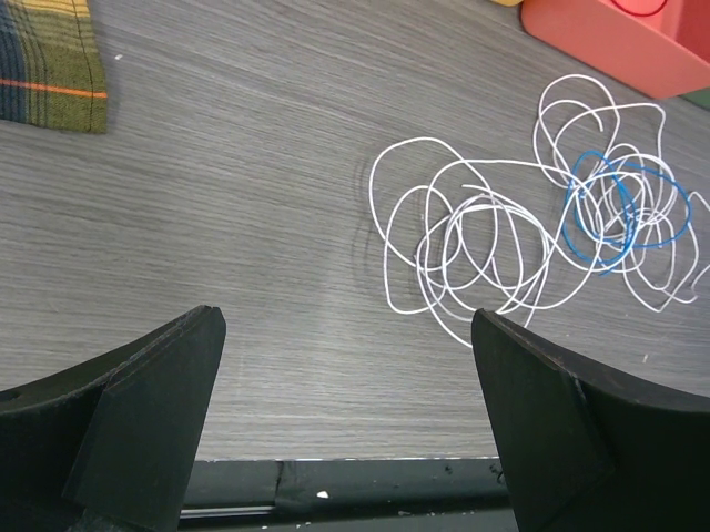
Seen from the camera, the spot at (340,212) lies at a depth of 11 in.
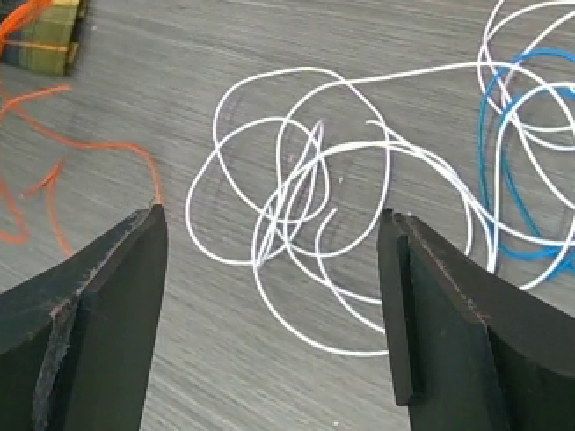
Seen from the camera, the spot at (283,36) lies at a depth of 16 in.
